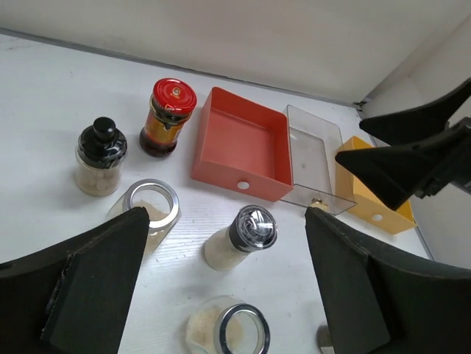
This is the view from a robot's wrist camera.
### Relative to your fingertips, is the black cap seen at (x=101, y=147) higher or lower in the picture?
higher

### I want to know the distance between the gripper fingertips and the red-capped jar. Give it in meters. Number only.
0.300

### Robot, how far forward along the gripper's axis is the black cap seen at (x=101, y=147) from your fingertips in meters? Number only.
0.175

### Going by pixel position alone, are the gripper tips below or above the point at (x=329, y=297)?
above

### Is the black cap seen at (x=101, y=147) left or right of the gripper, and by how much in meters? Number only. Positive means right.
-0.162

